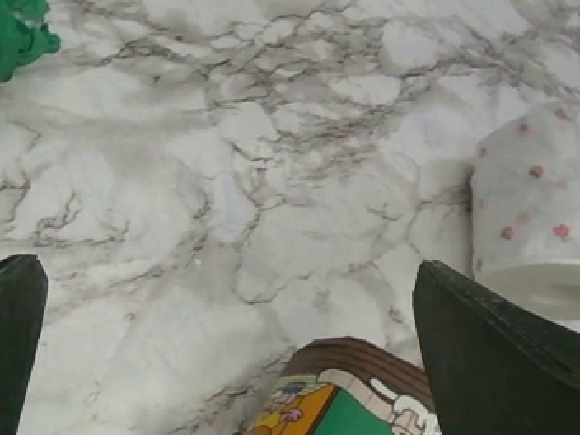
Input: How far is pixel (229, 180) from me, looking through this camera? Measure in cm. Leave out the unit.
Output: 38.8
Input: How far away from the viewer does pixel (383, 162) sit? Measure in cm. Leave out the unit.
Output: 47.3
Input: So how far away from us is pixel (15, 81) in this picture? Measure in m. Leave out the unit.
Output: 0.326
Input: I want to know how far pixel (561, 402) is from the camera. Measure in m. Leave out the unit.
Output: 0.091
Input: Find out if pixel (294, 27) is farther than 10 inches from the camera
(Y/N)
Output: Y
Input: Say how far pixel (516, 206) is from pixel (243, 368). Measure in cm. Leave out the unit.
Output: 22.1
